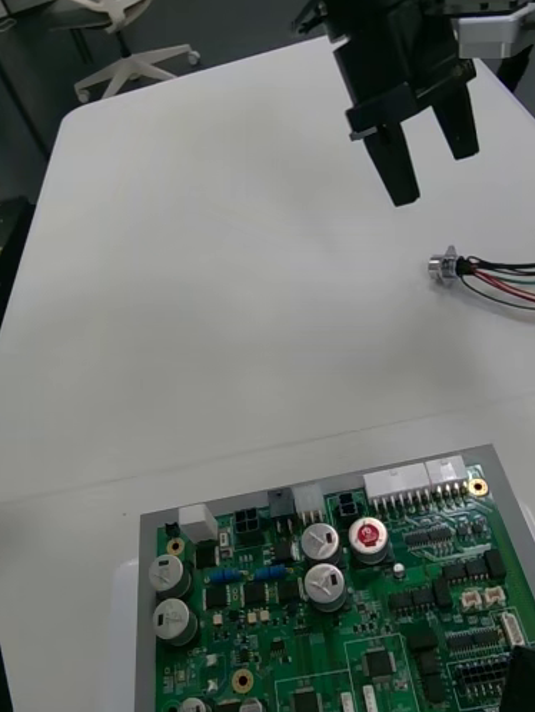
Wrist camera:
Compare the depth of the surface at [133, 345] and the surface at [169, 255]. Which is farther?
the surface at [169, 255]

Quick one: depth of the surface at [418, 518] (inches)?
10.6 inches

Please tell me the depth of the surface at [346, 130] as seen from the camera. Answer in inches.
33.2 inches

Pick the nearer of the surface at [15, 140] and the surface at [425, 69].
the surface at [425, 69]

